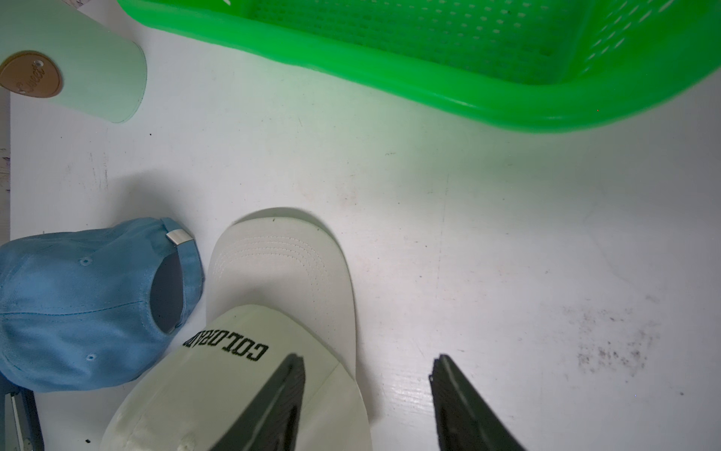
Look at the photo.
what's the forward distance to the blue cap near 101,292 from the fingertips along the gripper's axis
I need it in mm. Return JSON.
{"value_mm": 106}

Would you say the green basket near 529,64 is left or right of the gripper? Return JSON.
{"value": "right"}

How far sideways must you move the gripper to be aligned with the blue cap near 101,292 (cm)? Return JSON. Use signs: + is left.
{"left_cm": 22.8}

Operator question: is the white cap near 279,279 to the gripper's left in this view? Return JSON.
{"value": true}

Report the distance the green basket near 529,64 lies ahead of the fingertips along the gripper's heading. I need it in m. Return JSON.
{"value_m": 0.143}

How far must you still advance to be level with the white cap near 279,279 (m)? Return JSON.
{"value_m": 0.136}

